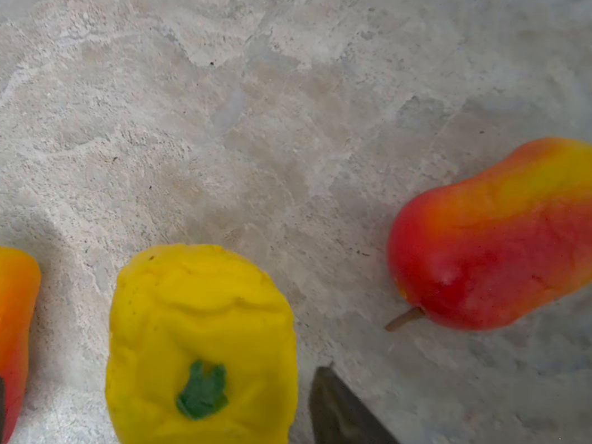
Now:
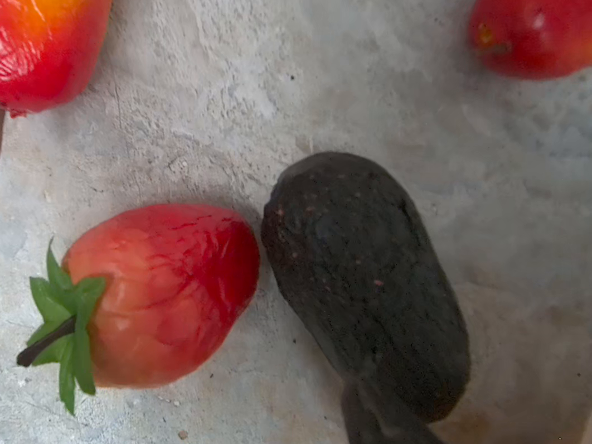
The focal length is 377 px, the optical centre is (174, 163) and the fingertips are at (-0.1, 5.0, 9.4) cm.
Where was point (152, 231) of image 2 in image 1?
out of view
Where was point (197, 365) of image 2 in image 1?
out of view
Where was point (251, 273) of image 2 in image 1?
out of view
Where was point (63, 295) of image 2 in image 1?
out of view
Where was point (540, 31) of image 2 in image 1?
[458, 287]
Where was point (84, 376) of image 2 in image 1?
out of view
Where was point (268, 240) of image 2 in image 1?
out of view
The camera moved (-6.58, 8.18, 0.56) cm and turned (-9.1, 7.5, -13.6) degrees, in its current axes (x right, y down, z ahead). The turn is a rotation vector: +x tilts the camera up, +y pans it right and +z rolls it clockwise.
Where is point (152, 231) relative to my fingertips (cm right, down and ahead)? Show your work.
Same point in image 1: out of view, so can't triangulate
Depth by eye ≈ 11.7 cm
Right of the camera = (x - centre x) * depth / focal length = (152 - 174) * 11.7 / 377 = -0.7 cm
Down from the camera = (y - centre y) * depth / focal length = (231 - 163) * 11.7 / 377 = 2.1 cm
Offset = (right, down, depth) - fingertips = (-0.7, 2.1, 11.7) - (-0.1, 5.0, 9.4) = (-0.6, -2.9, 2.3) cm
Between the fingers? no
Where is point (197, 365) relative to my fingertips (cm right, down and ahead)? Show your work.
Same point in image 1: out of view, so can't triangulate
Depth by eye ≈ 11.8 cm
Right of the camera ≈ 0.7 cm
Down from the camera ≈ 5.9 cm
Offset = (right, down, depth) - fingertips = (0.7, 5.9, 11.8) - (-0.1, 5.0, 9.4) = (0.8, 0.9, 2.4) cm
Between the fingers? no
